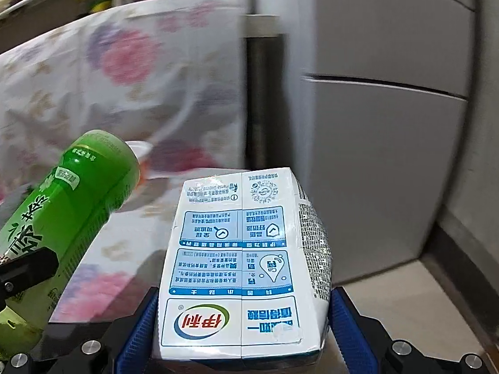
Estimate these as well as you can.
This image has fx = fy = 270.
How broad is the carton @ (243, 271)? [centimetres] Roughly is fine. About 7 cm.
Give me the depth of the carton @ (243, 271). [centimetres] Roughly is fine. About 11 cm.
